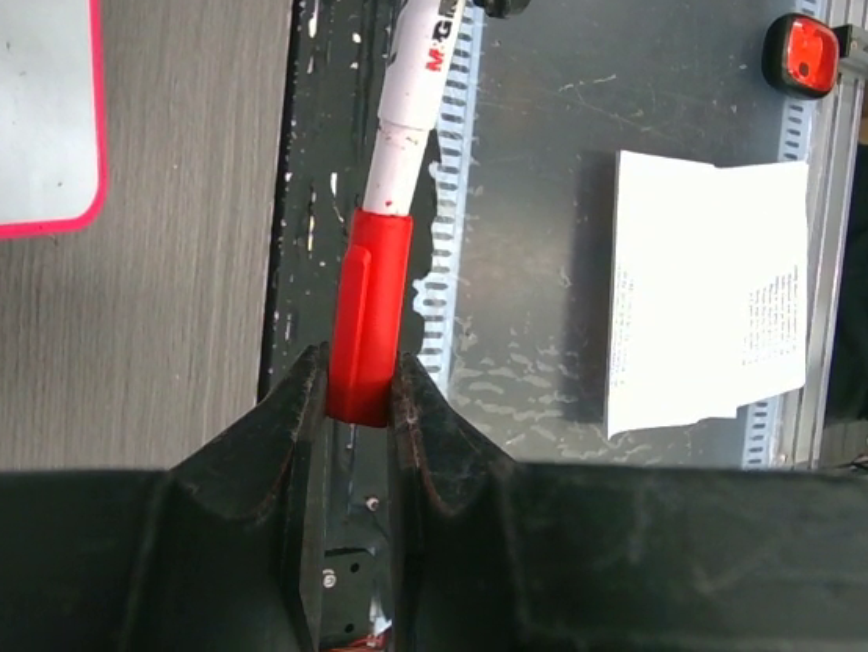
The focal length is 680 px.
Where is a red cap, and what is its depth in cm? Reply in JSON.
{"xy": [368, 314], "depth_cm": 11.8}
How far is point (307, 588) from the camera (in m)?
0.091
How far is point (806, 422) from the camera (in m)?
0.658
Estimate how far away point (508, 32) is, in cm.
45.8
